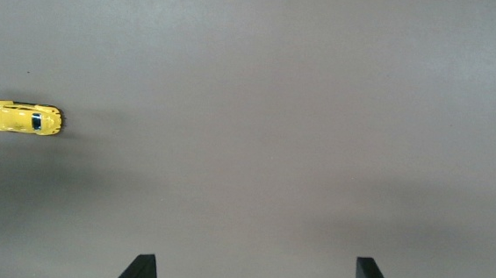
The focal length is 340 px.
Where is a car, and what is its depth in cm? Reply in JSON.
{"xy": [29, 117], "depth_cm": 51.9}
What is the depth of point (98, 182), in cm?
56.0
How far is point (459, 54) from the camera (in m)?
0.513
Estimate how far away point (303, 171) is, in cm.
55.0
